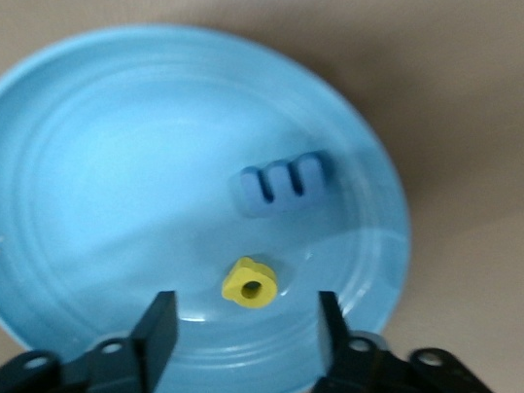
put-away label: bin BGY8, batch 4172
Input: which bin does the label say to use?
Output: the label says to use bin BGY8.
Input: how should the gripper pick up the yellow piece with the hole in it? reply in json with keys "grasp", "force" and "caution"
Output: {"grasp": "close the jaws on opposite outer sides of the piece", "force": "gentle to moderate", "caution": "keep the fingertips from scraping or pushing the surface under it"}
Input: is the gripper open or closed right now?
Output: it's open
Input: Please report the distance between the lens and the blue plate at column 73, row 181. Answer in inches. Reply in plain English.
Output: It's 6.8 inches away.
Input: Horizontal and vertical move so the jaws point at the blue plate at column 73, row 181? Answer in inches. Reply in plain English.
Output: Slide 3.2 inches left and 2.1 inches up.
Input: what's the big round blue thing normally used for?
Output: serving or holding food
